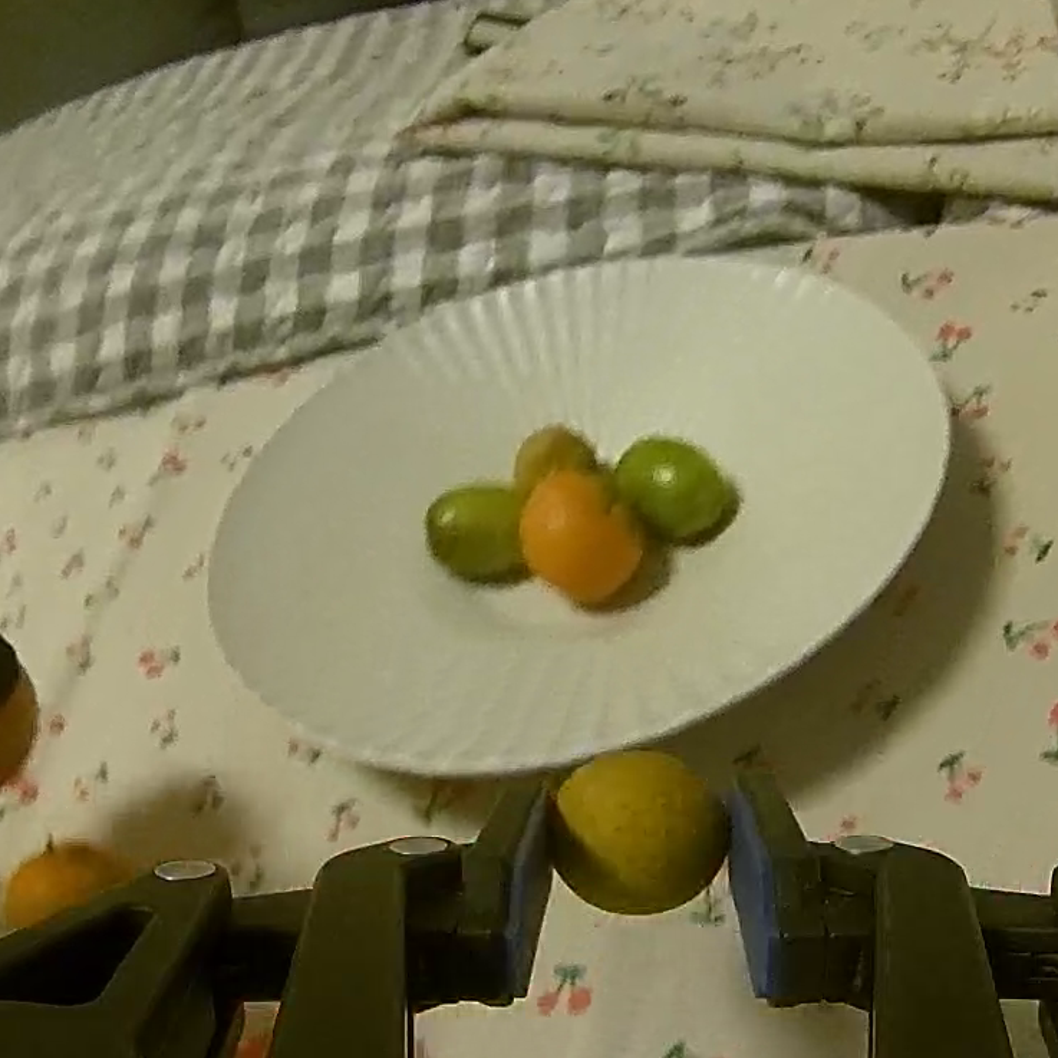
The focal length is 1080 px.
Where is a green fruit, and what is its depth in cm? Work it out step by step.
Location: (668, 478)
Edge pixels: (632, 445), (715, 528)
Size in pixels = √((715 - 632)² + (528 - 445)²) = 117 px
Real size ≈ 3.4 cm
Depth = focal length · real size / size in pixels = 1080 · 3.4 / 117 = 31.4 cm
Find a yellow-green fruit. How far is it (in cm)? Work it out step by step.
Location: (636, 829)
Edge pixels: (638, 751), (638, 913)
Size in pixels = 913 - 751 = 162 px
Real size ≈ 2.0 cm
Depth = focal length · real size / size in pixels = 1080 · 2.0 / 162 = 13.3 cm
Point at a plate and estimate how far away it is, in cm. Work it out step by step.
Location: (405, 666)
Edge pixels: (213, 617), (946, 410)
Size in pixels = √((946 - 213)² + (617 - 410)²) = 762 px
Real size ≈ 20.5 cm
Depth = focal length · real size / size in pixels = 1080 · 20.5 / 762 = 29.1 cm
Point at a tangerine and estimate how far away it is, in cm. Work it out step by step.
Location: (580, 537)
Edge pixels: (531, 488), (626, 583)
Size in pixels = √((626 - 531)² + (583 - 488)²) = 134 px
Real size ≈ 3.7 cm
Depth = focal length · real size / size in pixels = 1080 · 3.7 / 134 = 29.8 cm
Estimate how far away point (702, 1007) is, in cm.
20.7
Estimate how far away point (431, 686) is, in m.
0.271
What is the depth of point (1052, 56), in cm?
39.4
